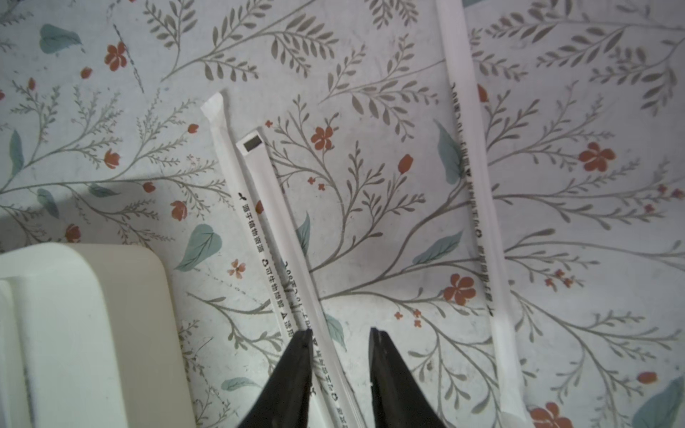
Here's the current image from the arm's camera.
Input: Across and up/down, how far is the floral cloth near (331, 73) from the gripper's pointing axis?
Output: Left: 1 cm and up: 9 cm.
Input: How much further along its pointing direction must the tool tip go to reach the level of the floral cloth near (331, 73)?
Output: Roughly 9 cm.
